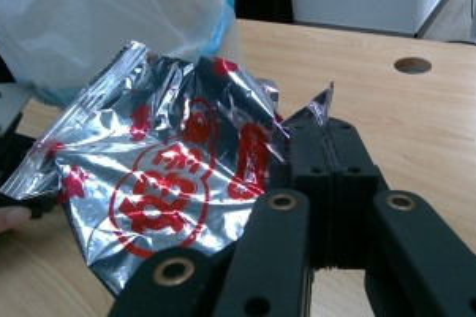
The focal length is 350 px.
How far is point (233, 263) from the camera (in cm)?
5.4
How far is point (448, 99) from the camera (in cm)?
39.9
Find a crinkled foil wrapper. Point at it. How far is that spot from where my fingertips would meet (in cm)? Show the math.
Where the fingertips would meet: at (317, 146), depth ≈ 11.2 cm
Crinkled foil wrapper: at (152, 156), depth ≈ 13.9 cm
Forward = object depth - fingertip depth = 13.9 - 11.2 = 2.7 cm
Right of the fingertips ≈ -6.5 cm
Down from the fingertips ≈ 0.5 cm
Distance = sqrt(forward^2 + right^2 + down^2) = sqrt(2.7^2 + (-6.5)^2 + 0.5^2) = 7.1 cm
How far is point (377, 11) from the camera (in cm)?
184.3
